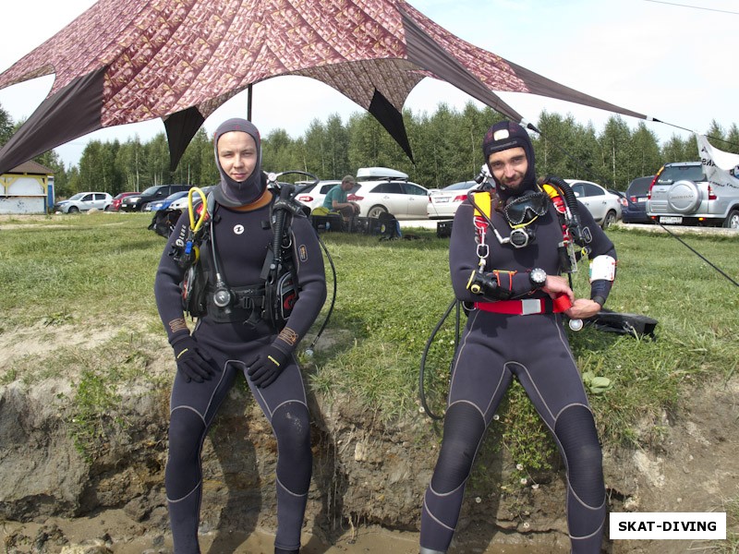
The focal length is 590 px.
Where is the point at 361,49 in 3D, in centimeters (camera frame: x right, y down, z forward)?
(-9, -255, 656)

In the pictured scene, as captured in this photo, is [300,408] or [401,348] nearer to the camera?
[300,408]

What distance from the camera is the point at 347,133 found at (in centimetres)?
5200

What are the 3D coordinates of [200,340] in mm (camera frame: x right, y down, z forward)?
(-866, 325, 3006)

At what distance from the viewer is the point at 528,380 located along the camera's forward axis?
278cm

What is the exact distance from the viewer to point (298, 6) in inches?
266

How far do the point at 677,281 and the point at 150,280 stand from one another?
516 cm

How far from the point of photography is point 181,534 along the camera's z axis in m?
2.74

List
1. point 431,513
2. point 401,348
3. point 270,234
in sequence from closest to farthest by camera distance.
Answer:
1. point 431,513
2. point 270,234
3. point 401,348

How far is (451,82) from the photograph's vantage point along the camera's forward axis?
6.50 metres

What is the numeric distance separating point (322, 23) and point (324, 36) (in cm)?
18

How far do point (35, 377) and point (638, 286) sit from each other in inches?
194

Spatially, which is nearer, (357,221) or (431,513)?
(431,513)

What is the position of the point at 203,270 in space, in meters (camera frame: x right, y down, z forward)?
(-0.85, -0.03, 3.01)

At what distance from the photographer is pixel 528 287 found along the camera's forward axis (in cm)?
270

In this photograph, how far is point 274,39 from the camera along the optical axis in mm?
6691

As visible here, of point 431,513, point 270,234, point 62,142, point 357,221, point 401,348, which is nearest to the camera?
point 431,513

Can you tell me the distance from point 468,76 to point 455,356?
14.0 feet

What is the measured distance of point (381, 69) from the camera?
9797mm

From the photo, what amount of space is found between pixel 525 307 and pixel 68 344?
113 inches

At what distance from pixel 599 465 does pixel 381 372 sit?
1.27 meters

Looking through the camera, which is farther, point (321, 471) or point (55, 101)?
point (55, 101)

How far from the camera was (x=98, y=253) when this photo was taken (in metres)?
7.81
